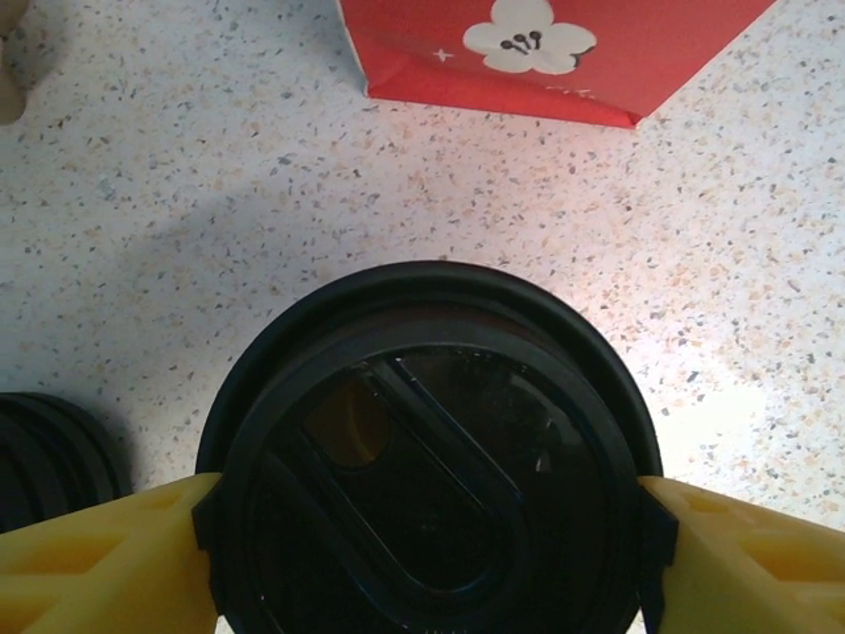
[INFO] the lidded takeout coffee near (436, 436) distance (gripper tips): 1.5 centimetres.
